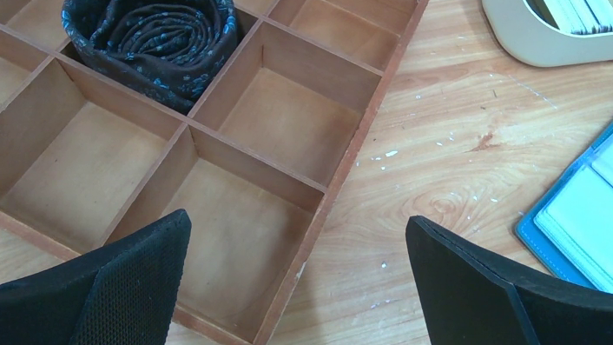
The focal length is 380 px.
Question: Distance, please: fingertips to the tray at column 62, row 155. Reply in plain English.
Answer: Around 17.0 cm to the tray at column 62, row 155.

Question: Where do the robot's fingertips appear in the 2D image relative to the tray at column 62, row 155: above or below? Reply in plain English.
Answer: The robot's fingertips appear below the tray at column 62, row 155 in the 2D image.

